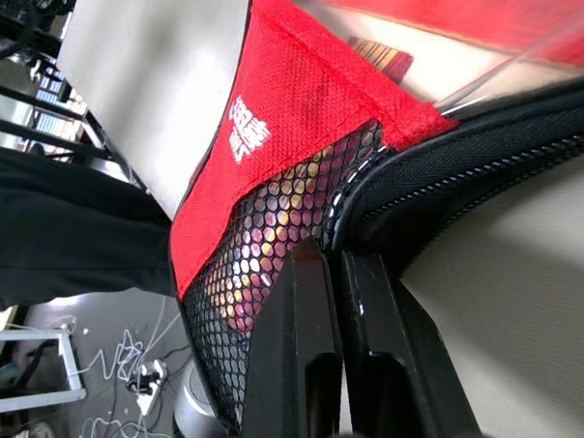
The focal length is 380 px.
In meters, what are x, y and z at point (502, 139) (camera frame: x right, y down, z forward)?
(0.040, -0.015, 0.071)

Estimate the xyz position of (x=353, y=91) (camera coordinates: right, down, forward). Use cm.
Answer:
(1.6, -3.3, 9.7)

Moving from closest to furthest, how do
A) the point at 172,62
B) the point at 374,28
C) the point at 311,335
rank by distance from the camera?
the point at 311,335
the point at 374,28
the point at 172,62

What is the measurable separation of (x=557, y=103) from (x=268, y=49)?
0.278 feet

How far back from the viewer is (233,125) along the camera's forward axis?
145 mm

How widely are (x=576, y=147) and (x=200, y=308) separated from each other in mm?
119

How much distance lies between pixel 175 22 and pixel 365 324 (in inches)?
13.09

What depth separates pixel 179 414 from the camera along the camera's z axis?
366mm

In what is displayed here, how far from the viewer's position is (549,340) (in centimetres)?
10.1

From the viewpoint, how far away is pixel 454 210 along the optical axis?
0.093 m

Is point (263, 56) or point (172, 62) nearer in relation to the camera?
point (263, 56)

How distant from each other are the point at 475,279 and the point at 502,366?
0.083 ft

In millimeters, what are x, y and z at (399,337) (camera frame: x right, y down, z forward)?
(18, 20, 63)

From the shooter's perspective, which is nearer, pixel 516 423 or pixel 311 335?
pixel 311 335

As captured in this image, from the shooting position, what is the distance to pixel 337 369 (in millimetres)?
62

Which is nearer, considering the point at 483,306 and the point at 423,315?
the point at 423,315

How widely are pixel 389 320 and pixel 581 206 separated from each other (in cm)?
6.9

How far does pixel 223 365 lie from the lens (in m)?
0.127

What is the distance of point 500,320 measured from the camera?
108mm

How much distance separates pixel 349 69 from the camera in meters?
0.100

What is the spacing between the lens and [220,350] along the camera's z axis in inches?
5.03

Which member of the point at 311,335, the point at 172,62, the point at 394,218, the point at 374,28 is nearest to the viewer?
the point at 311,335

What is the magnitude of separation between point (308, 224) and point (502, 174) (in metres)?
0.047
